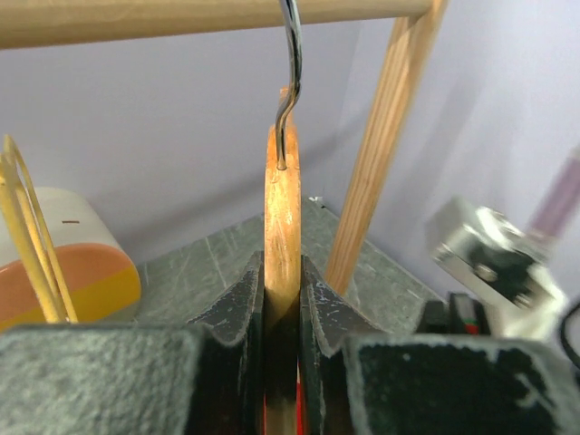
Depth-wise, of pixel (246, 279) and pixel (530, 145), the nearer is pixel (246, 279).
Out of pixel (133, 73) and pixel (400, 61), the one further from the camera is pixel (133, 73).
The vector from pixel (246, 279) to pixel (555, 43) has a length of 0.65 m.
